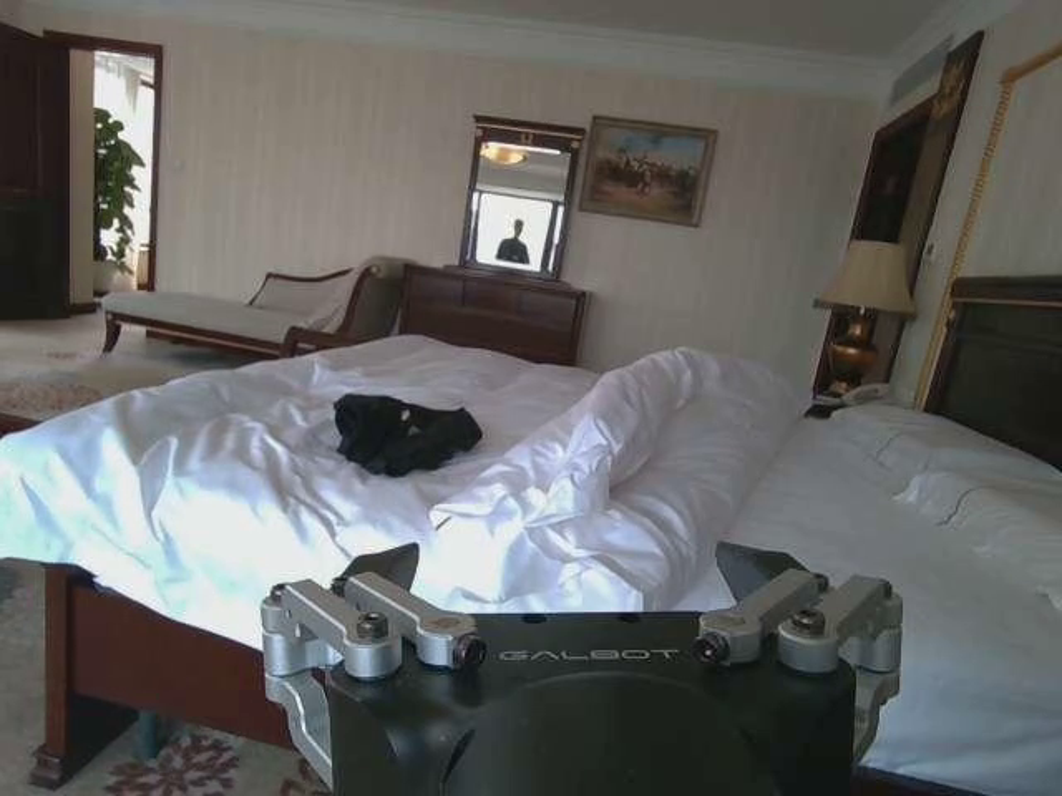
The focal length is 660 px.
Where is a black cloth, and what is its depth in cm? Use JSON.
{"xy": [395, 438], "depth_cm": 120.5}
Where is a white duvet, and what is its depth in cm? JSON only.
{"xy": [201, 490], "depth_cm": 94.3}
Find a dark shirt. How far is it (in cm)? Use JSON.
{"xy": [515, 252], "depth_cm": 433.6}
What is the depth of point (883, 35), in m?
3.47
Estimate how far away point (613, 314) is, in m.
4.34
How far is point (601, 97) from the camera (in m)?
4.09
